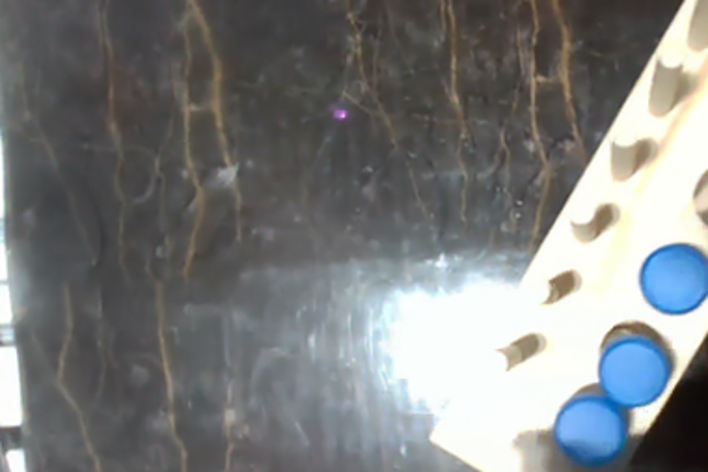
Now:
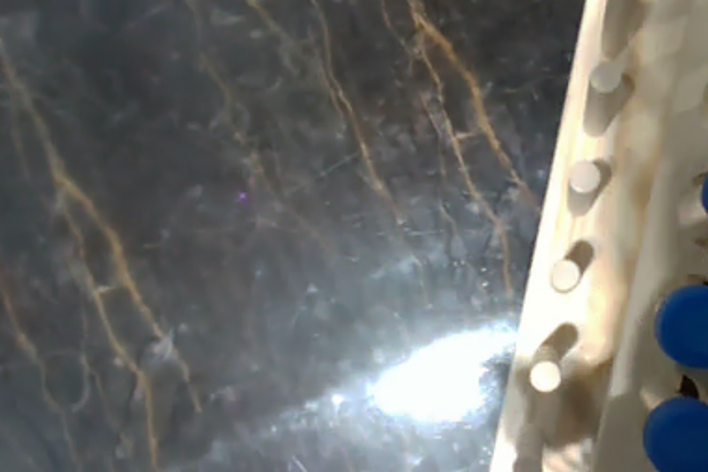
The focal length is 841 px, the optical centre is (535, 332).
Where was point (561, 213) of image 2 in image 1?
[603, 174]
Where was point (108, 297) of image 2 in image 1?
[196, 116]
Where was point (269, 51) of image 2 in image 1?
out of view
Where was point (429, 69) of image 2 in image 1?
[532, 13]
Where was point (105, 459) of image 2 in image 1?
[145, 253]
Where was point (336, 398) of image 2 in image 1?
[357, 269]
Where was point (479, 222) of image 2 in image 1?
[530, 160]
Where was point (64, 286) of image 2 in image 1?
[162, 93]
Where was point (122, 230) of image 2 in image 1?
[226, 63]
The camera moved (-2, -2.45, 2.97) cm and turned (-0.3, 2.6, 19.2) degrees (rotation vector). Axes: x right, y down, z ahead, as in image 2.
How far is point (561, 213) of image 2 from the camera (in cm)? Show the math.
Same point in image 1: (603, 174)
Lens distortion: small
Without the rotation = (603, 174) rotated by (0.3, -2.6, -19.2) degrees = (509, 162)
Shift in x = 509 - 561 = -52 px
Pixels from centre = 509 - 535 = -26 px
Depth = (focal length * move right - pixels from centre * move ahead) / shift = (841 * (-2) - (-26) * 2.97) / (-52) = (-1682 - (-77.22)) / (-52) = -1604.78 / (-52) = 30.9 cm
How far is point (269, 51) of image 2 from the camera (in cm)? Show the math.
Same point in image 1: out of view, so can't triangulate
Depth ~ 31.6 cm
